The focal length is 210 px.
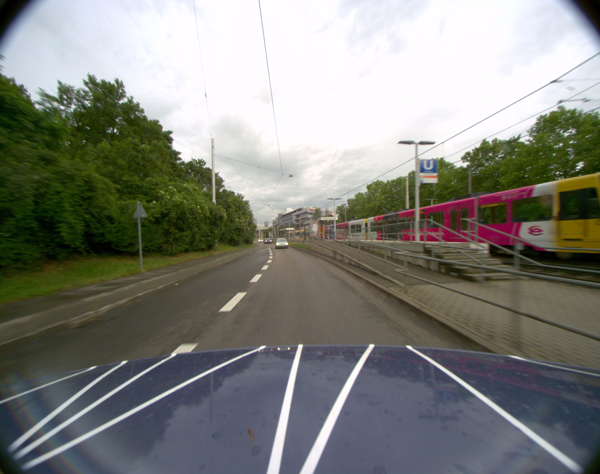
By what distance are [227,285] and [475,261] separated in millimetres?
8448

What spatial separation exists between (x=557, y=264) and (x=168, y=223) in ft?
65.6

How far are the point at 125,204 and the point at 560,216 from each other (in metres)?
20.8

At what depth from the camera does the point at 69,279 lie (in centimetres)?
709

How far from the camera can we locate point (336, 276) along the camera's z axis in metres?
8.67

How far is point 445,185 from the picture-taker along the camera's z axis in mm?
36149

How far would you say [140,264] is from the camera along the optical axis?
10.8 m

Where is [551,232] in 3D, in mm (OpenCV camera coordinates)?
(10642, -313, 8940)

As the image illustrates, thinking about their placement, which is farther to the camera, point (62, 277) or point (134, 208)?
point (134, 208)

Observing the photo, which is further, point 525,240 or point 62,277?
point 525,240

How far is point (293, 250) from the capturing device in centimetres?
2452

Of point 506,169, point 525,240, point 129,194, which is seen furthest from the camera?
point 506,169

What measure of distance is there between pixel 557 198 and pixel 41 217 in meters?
18.8

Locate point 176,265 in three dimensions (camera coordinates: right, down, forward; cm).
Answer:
(-733, 155, 1233)

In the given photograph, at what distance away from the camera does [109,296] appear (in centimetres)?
616

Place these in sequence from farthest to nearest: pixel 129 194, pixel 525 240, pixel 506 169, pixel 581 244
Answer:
pixel 506 169 → pixel 129 194 → pixel 525 240 → pixel 581 244

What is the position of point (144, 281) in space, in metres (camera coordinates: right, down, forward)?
(-6.14, 1.63, 8.28)

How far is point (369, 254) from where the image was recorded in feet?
38.0

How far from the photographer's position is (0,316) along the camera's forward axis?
4.64 metres

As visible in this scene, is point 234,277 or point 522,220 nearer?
point 234,277

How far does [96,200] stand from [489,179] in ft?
142

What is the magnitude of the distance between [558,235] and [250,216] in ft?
94.0

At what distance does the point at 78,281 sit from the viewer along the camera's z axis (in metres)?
7.27
